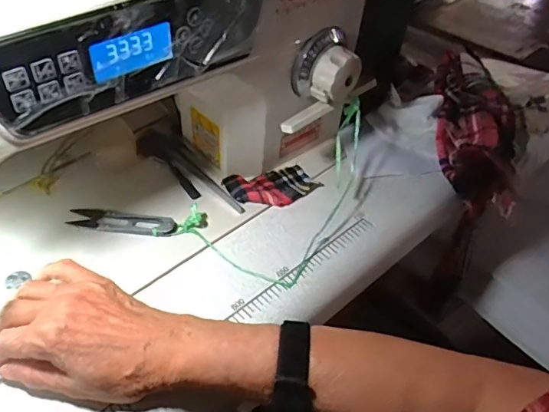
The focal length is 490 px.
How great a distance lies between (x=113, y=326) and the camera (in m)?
0.316

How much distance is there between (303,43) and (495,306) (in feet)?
1.357

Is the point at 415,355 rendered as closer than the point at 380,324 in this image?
Yes

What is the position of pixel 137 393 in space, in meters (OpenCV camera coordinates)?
(-0.090, 0.123, 0.311)

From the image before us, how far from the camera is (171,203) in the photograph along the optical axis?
1.560 ft

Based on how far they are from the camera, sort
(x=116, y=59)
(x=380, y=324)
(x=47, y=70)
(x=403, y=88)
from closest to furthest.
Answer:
1. (x=47, y=70)
2. (x=116, y=59)
3. (x=403, y=88)
4. (x=380, y=324)

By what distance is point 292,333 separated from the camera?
0.338m

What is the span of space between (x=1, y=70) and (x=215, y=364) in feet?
0.703

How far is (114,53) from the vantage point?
304 mm

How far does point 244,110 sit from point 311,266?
0.146m

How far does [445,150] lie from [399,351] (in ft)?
0.791

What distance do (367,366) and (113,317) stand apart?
0.562 ft

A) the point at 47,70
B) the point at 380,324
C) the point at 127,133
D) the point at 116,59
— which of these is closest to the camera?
the point at 47,70

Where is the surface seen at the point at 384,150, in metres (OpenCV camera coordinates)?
(0.111, -0.056, 0.508)

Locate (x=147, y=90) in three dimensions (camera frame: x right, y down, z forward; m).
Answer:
(-0.086, -0.078, 0.330)

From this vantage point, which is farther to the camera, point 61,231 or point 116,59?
point 61,231

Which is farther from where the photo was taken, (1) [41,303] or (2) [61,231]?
(2) [61,231]

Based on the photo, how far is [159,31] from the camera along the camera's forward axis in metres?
0.316

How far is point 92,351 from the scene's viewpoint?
0.991 feet

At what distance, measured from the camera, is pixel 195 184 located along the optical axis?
0.474 meters

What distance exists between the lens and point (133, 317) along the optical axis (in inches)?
12.93

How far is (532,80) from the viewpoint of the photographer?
87.4 centimetres

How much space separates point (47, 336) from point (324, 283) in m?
0.218
